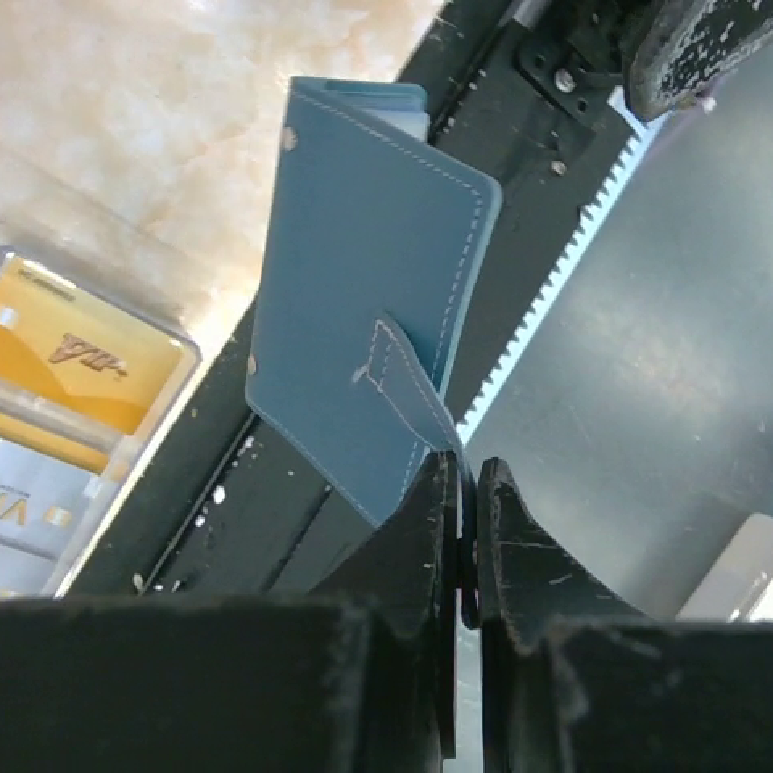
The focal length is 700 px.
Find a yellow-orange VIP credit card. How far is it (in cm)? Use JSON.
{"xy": [50, 337], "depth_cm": 32.6}
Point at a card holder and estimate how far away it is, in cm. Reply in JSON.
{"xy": [382, 208], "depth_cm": 16.7}
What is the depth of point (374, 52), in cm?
39.0
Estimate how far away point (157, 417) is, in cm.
35.5
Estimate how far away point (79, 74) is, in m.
0.331
